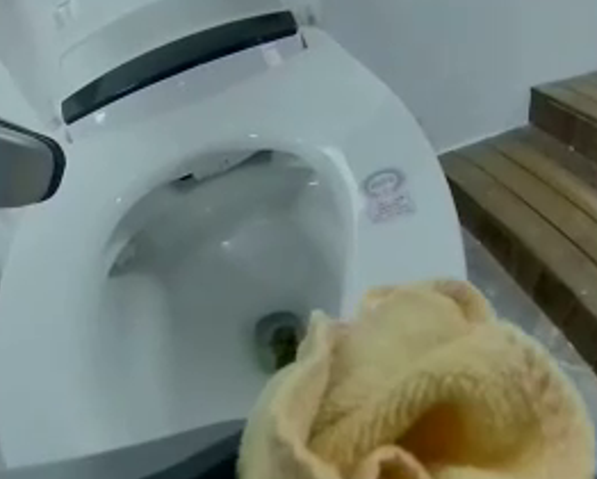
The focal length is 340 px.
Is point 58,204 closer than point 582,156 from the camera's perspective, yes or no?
Yes

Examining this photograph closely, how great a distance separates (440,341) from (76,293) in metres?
0.264

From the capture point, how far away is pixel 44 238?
0.278 m

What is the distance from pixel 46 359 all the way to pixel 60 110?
0.361m

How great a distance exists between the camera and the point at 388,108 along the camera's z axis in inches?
10.32

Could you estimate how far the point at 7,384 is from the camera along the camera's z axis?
0.574 ft

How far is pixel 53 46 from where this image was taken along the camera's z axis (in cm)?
37.7

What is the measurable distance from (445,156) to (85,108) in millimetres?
777

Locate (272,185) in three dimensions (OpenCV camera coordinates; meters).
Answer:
(-0.035, -0.072, 0.453)

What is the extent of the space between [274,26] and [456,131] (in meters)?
0.618

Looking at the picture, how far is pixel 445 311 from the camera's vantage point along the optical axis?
0.303 ft

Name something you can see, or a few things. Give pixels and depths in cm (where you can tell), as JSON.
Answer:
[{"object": "cloth", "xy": [406, 445]}, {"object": "seat", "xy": [372, 172], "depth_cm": 21.9}]

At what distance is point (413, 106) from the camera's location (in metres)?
0.742

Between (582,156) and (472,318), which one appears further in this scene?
(582,156)

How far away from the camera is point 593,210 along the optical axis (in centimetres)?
55.8

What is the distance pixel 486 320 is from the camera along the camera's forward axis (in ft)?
0.314

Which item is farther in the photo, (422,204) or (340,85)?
(340,85)

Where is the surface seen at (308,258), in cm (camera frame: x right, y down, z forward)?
(1.3, 2.5, 45.0)
